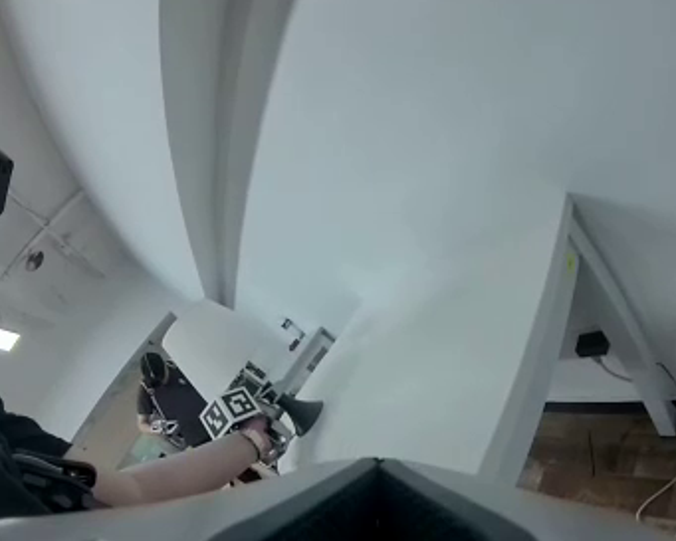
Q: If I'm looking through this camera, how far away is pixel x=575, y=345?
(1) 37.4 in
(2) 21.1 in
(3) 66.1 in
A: 2
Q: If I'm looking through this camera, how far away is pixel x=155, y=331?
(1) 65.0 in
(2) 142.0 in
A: 2
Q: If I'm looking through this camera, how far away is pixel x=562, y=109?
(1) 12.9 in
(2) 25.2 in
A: 1
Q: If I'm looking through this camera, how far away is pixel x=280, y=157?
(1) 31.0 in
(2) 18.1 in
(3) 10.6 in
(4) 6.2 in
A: 1
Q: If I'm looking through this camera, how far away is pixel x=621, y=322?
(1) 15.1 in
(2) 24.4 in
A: 1
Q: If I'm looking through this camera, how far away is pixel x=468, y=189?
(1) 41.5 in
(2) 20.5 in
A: 2
